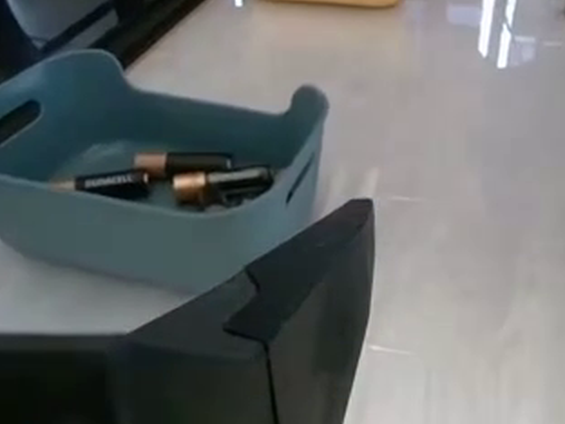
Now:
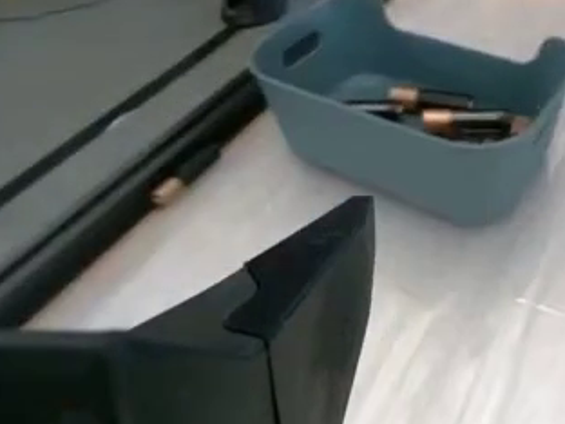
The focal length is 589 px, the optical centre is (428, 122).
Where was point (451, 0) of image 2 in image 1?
[212, 52]
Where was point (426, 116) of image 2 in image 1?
[177, 183]
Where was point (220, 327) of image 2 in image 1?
on the gripper
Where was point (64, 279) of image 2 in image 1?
out of view
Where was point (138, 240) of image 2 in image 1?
out of view
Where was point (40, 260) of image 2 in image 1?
out of view
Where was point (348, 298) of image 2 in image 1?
on the gripper
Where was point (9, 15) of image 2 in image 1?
out of view
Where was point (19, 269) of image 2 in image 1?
out of view
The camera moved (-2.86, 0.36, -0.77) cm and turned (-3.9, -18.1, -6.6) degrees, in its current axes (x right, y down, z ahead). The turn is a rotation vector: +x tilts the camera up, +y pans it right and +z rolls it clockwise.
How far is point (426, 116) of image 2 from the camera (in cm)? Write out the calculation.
In image 1: (177, 183)
Lens distortion: small
With the camera's turn undone = (177, 183) rotated by (3.9, 18.1, 6.6) degrees = (374, 123)
Disparity in x = 374 - 426 = -52 px
Pixels from centre = 374 - 428 = -54 px
Depth = (focal length · move right - pixels from centre · move ahead) / disparity = (589 · (-2.86) - (-54) · (-0.77)) / (-52) = (-1684.54 - 41.58) / (-52) = -1726.12 / (-52) = 33.2 cm
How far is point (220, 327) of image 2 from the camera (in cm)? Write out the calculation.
In image 1: it moves with the camera, so can't triangulate
Depth by eye ≈ 6.1 cm
